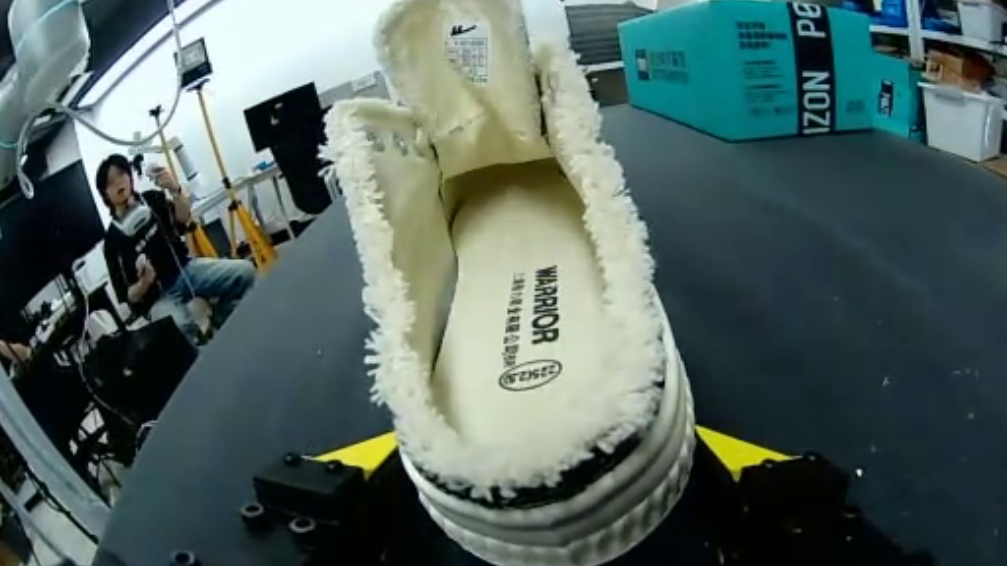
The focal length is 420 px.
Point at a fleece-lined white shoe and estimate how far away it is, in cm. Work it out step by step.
Position in the image: (530, 374)
Opposite edges: (373, 316), (645, 241)
Apparent size = sqrt((645 - 373)^2 + (316 - 241)^2) = 282 px
True size: about 6.1 cm
Depth = focal length * true size / apparent size = 420 * 6.1 / 282 = 9.1 cm
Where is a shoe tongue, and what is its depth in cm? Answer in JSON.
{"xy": [461, 99], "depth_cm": 14.4}
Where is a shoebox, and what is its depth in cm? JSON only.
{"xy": [740, 69], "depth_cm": 32.8}
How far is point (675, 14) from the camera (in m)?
0.377
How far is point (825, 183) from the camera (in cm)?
24.8
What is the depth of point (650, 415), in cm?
6.5
